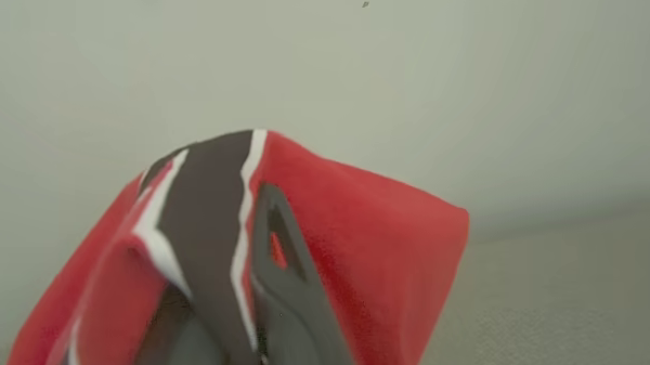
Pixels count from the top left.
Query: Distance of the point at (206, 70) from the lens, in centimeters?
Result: 40.9 cm, roughly.
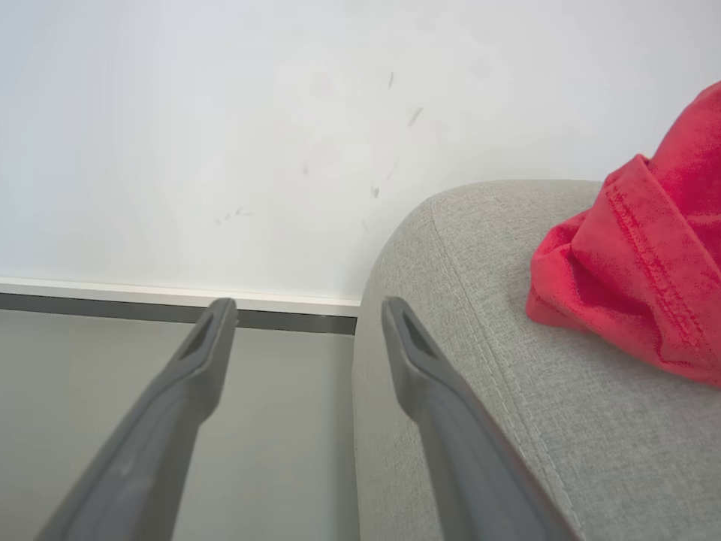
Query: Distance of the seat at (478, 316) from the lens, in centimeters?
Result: 19.5 cm, roughly.
